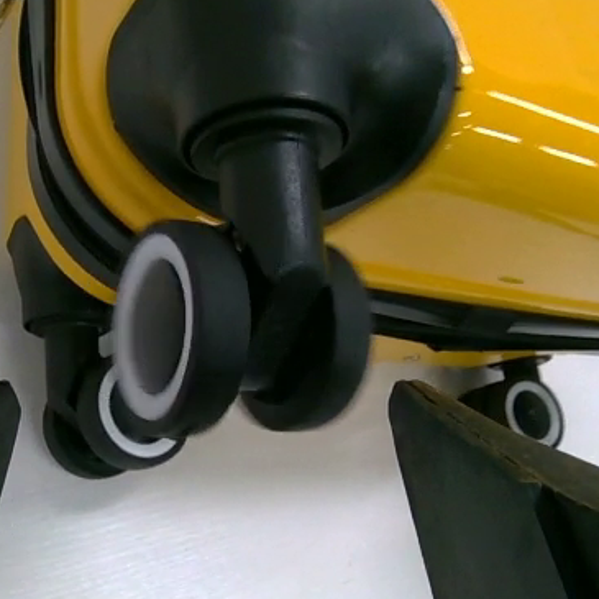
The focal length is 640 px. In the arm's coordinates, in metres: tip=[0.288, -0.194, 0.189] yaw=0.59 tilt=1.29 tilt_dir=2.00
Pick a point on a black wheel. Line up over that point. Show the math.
Black wheel: at (314, 388)
Spot straight below the gripper: (200, 392)
Gap right in the picture ~ 0.028 m
Gap up in the picture ~ 0.003 m
Picture right, in the arm's axes = (cos(yaw), sin(yaw)) = (cos(0.59), sin(0.59)) = (0.831, 0.556)
Picture up, in the arm's axes = (-sin(yaw), cos(yaw)) = (-0.556, 0.831)
Move = gap right * picture right + gap up * picture up = 0.028 * (0.831, 0.556) + 0.003 * (-0.556, 0.831) = (0.022, 0.018) m
Goal = tip + move = (0.288, -0.194) + (0.022, 0.018) = (0.310, -0.176) m
Length of the move = sqrt(0.022**2 + 0.018**2) = 0.028 m
Lined up to begin with (within 0.02 m)? 0.028 >= 0.02, so no
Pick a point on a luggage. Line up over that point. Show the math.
Luggage: at (442, 140)
Spot straight below the gripper: (200, 392)
Gap right in the picture ~ 0.055 m
Gap up in the picture ~ 0.068 m
Picture right, in the arm's axes = (cos(yaw), sin(yaw)) = (cos(0.59), sin(0.59)) = (0.831, 0.556)
Picture up, in the arm's axes = (-sin(yaw), cos(yaw)) = (-0.556, 0.831)
Move = gap right * picture right + gap up * picture up = 0.055 * (0.831, 0.556) + 0.068 * (-0.556, 0.831) = (0.008, 0.087) m
Goal = tip + move = (0.288, -0.194) + (0.008, 0.087) = (0.296, -0.107) m
Length of the move = sqrt(0.008**2 + 0.087**2) = 0.087 m
Lined up to begin with (within 0.02 m)? 0.087 >= 0.02, so no
